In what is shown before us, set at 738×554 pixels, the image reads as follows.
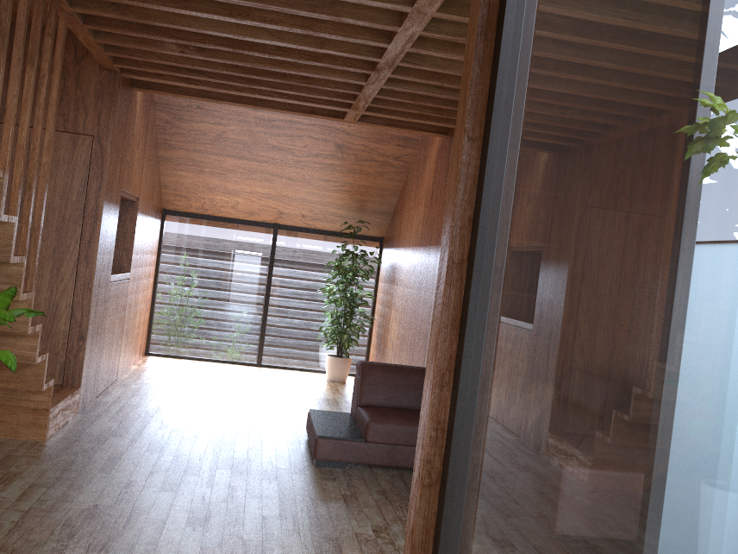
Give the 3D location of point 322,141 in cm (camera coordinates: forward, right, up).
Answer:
(706, -43, 125)

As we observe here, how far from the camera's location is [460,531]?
1.93m

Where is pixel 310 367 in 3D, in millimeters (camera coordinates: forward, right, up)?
(8379, -636, -985)

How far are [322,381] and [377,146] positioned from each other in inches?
96.1

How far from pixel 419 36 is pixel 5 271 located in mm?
2249

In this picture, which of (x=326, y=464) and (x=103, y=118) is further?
(x=103, y=118)

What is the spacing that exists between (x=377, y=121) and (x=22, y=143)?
292 centimetres

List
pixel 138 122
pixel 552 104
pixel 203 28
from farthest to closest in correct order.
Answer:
pixel 138 122 → pixel 203 28 → pixel 552 104

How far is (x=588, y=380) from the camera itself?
4.30 feet

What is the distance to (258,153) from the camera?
7.23 metres

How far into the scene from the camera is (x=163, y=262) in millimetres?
8125

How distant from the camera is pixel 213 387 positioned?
6.69 metres

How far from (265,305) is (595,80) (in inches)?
277

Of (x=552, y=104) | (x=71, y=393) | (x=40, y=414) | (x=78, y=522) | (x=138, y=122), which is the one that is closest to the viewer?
(x=552, y=104)

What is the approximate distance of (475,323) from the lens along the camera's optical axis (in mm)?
2004

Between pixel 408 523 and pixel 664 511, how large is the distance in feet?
3.94

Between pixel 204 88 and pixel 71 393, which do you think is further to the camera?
pixel 204 88

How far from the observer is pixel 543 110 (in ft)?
5.55

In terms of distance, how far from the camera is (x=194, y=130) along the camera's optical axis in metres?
6.99

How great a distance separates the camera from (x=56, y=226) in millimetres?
5076

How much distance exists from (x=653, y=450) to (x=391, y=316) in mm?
6272

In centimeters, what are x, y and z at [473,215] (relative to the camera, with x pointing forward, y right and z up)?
(205, 28, 17)
